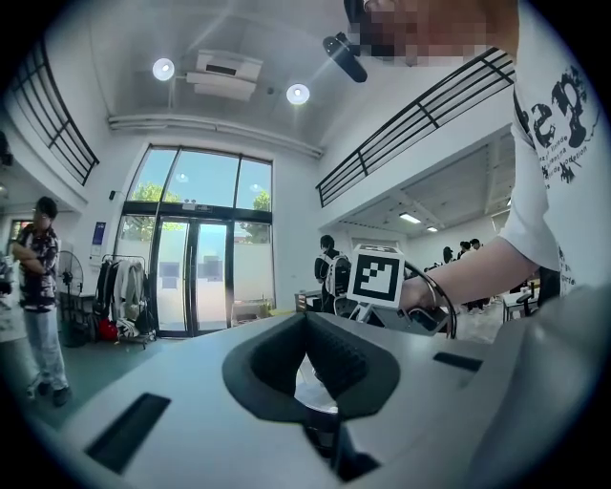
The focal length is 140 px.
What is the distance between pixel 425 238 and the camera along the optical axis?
19.457 ft

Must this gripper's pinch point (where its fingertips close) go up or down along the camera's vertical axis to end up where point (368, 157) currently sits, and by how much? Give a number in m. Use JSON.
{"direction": "up", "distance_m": 2.113}

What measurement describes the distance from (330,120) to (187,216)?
530.3 cm

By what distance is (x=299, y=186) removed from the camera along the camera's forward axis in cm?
450.7

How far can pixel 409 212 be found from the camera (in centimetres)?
398.0

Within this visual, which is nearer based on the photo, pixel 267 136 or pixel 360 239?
pixel 267 136

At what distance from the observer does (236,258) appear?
340.6 cm

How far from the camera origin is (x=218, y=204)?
136.49 inches

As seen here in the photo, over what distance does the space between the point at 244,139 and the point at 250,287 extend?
4518mm

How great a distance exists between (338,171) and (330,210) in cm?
124.7

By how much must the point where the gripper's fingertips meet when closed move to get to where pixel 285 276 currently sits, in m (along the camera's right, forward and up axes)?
(-0.542, 3.607, -0.814)

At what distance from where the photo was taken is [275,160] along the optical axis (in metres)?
4.29

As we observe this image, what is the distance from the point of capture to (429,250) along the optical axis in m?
5.75

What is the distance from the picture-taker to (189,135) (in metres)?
2.97

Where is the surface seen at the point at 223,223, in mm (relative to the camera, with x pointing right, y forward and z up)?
(-2132, 3420, 512)

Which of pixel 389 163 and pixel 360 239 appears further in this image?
pixel 360 239

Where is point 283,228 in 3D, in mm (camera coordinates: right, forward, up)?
(-645, 3964, 418)

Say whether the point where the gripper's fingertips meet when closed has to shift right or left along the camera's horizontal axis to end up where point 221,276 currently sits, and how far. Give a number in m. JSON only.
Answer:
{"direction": "left", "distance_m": 2.058}

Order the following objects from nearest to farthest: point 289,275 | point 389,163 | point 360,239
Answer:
point 389,163, point 289,275, point 360,239

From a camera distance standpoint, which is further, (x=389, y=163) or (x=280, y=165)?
(x=280, y=165)

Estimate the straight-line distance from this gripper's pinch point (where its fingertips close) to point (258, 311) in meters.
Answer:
3.37

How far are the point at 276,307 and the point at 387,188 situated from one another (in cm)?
371.6

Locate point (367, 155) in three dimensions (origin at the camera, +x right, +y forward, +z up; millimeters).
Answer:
(1517, 3106, 2211)

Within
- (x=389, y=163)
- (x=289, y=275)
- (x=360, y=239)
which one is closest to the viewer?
(x=389, y=163)

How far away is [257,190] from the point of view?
13.515 feet

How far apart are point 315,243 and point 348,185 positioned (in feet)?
6.26

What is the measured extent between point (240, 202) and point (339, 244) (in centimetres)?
335.9
